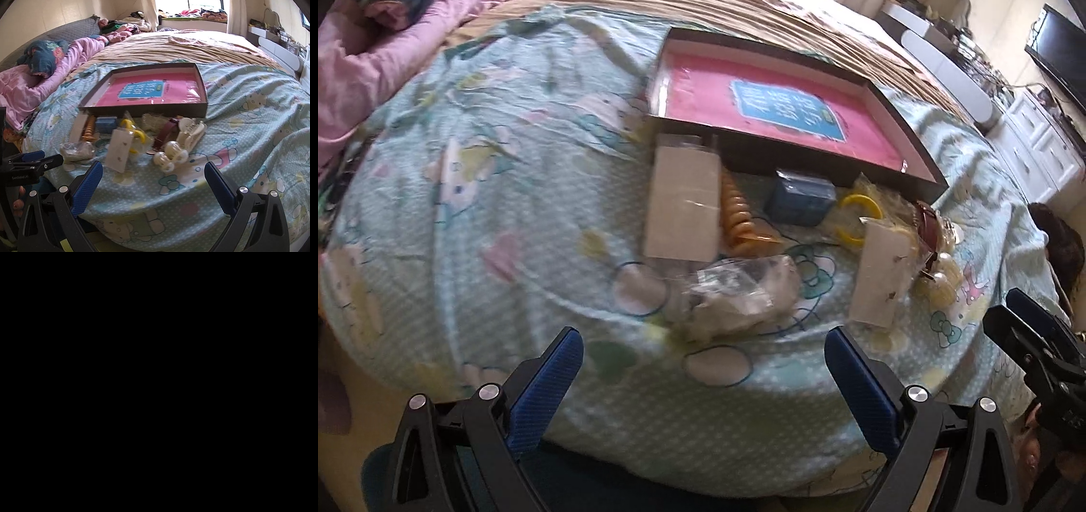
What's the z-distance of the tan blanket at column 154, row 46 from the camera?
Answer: Roughly 732 mm.
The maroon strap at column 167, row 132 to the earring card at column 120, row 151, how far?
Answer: My estimate is 79 mm.
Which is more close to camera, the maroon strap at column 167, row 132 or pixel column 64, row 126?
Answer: The maroon strap at column 167, row 132 is the nearer one.
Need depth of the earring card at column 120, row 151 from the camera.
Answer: Somewhere near 188 mm.
